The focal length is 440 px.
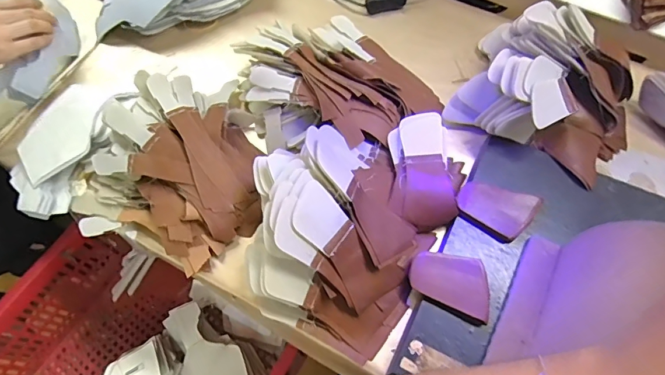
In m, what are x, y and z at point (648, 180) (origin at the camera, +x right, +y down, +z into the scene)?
(0.379, -0.008, 0.524)

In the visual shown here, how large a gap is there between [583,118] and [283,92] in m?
0.361

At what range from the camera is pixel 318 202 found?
434 mm

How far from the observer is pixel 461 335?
0.434 m

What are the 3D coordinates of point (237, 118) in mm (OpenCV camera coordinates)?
(-124, -89, 570)

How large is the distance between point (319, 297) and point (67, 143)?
373mm

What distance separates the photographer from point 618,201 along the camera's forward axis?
1.611 feet

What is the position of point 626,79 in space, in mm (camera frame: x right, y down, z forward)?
(370, -136, 549)

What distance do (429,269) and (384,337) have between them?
0.085 m

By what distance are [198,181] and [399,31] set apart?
360 millimetres

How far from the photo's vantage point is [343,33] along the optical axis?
630mm

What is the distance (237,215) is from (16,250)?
2.000ft

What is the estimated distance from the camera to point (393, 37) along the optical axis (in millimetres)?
627

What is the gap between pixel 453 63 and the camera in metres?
0.614

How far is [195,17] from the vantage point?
63.9cm

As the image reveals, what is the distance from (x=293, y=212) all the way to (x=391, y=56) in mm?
303

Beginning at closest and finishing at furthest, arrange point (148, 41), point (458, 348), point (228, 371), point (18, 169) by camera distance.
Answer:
point (458, 348), point (18, 169), point (148, 41), point (228, 371)

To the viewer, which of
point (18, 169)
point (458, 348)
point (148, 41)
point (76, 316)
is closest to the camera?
point (458, 348)

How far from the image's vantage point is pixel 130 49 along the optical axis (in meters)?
0.636

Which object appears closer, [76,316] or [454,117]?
[454,117]

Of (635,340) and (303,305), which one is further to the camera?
(303,305)

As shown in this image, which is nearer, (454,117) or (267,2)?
(454,117)

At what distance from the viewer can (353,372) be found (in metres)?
0.461
